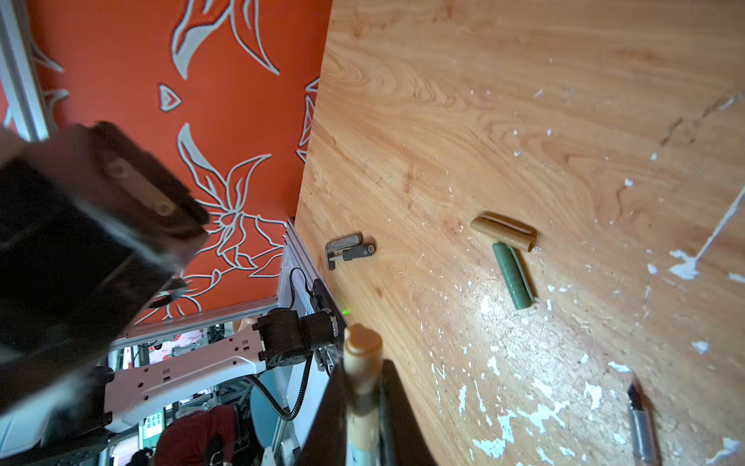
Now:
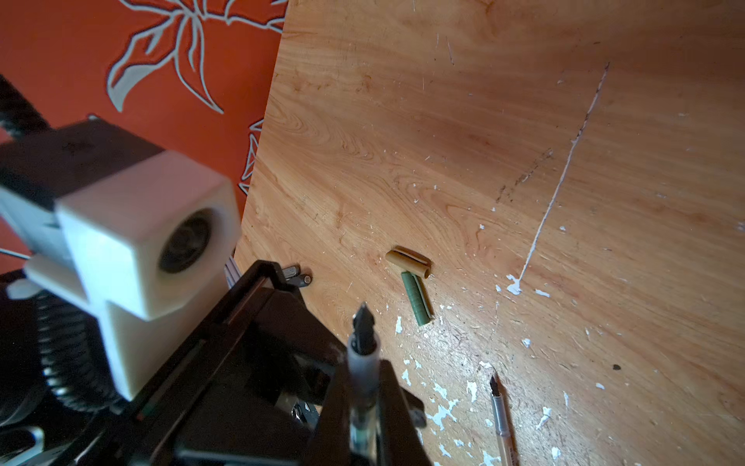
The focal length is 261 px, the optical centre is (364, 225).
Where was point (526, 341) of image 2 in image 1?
[701, 346]
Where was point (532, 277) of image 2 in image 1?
[725, 255]
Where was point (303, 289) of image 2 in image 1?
[366, 259]
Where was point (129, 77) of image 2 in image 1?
[190, 41]
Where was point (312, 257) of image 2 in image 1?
[376, 225]
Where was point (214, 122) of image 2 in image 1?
[271, 85]
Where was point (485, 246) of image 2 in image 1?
[633, 209]
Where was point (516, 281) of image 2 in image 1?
[689, 260]
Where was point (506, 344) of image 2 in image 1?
[661, 345]
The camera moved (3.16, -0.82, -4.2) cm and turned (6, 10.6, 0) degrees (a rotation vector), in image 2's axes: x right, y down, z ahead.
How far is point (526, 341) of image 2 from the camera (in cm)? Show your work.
Same point in image 1: (701, 346)
Lens distortion: small
Without the rotation = (701, 346) rotated by (-6, -10.6, 0) degrees = (608, 354)
Parallax in x = 608 - 526 = 82 px
Pixels from centre = 608 - 364 = 244 px
Depth = (focal length · move right - pixels from centre · move ahead) / parallax = (261 · 3.16 - 244 · (-4.2)) / 82 = (824.76 - (-1024.8)) / 82 = 1849.56 / 82 = 22.6 cm
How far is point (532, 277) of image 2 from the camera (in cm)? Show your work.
Same point in image 1: (725, 255)
Lens distortion: small
Without the rotation = (725, 255) rotated by (-6, -10.6, 0) degrees = (616, 275)
Parallax in x = 616 - 532 = 84 px
Pixels from centre = 616 - 364 = 252 px
Depth = (focal length · move right - pixels from centre · move ahead) / parallax = (261 · 3.16 - 252 · (-4.2)) / 84 = (824.76 - (-1058.4)) / 84 = 1883.16 / 84 = 22.4 cm
